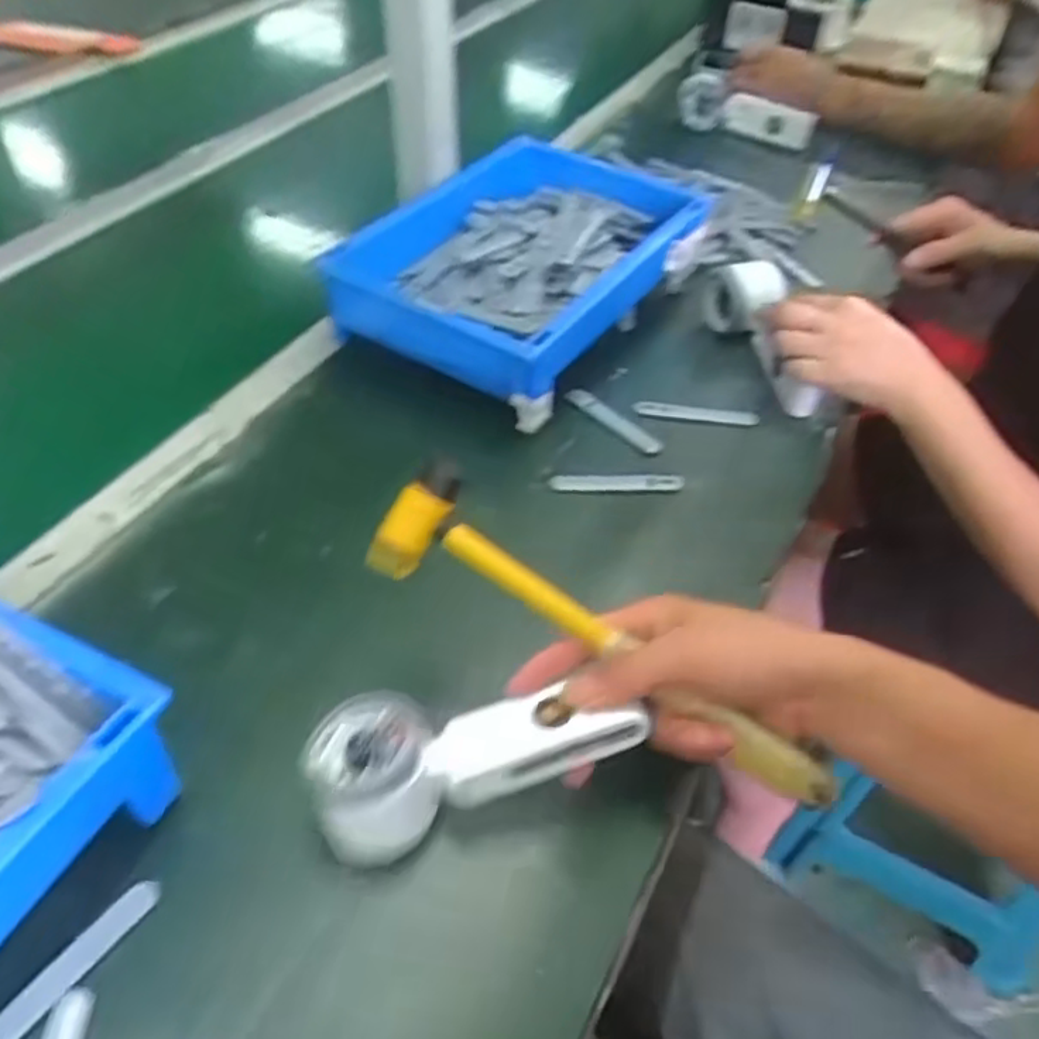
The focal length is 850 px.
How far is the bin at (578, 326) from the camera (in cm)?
77.3
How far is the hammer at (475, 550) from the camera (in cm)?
44.2
